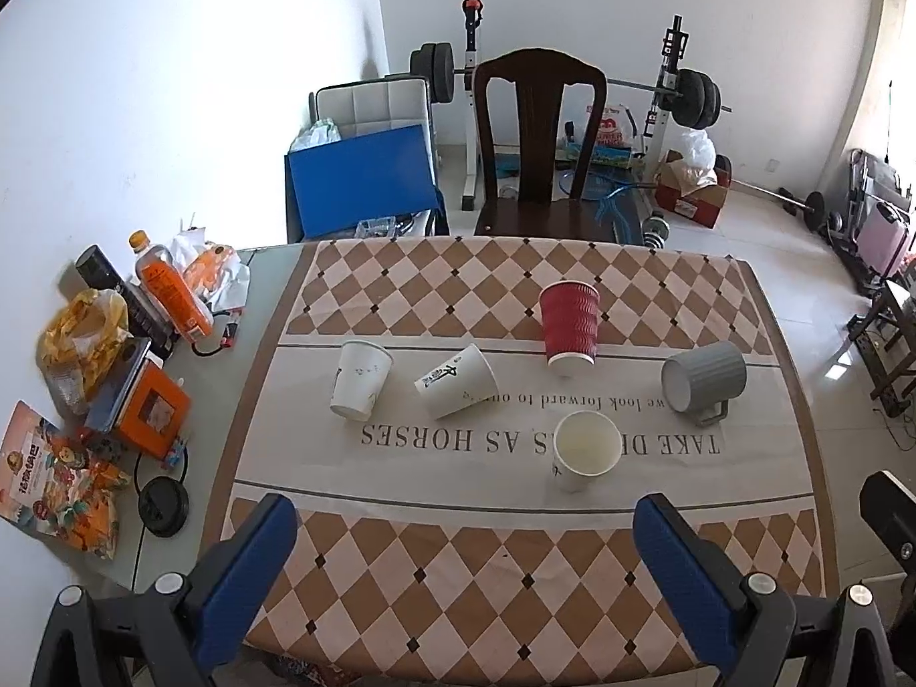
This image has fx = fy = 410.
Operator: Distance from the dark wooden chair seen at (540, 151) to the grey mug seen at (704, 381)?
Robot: about 41.4 inches
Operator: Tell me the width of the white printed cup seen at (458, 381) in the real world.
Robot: about 2.4 inches
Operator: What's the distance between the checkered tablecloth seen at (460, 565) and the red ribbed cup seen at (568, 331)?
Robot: about 12.6 inches
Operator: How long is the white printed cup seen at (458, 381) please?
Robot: about 3.7 inches
